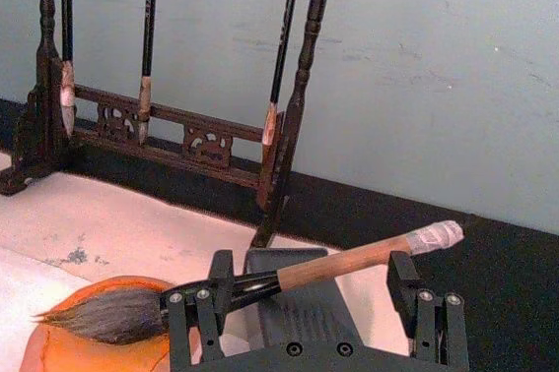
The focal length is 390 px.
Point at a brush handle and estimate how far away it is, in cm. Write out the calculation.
Pixel: (439, 235)
Endpoints: (278, 279), (461, 230)
Span in the image = sqrt((461 - 278)^2 + (279 - 230)^2) = 189 px
Physical span: about 11.4 cm
Distance from the camera = focal length * physical span / span in the image = 390 * 11.4 / 189 = 23.5 cm
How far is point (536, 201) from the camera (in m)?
0.482
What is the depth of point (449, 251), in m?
0.411
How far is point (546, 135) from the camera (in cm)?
45.4
